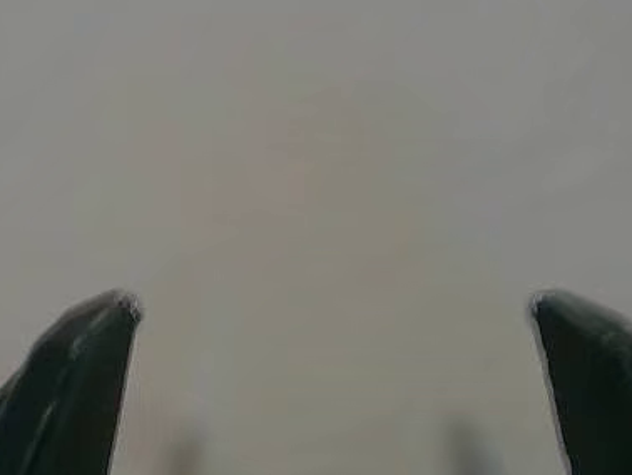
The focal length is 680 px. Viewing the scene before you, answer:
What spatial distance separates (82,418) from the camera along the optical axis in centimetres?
8.2

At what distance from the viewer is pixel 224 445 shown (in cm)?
18.8

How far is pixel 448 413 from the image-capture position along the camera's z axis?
0.179 metres

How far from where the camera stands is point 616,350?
3.41 inches

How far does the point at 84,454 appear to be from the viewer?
0.084 meters

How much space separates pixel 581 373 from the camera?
0.314 feet

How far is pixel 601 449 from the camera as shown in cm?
8.9
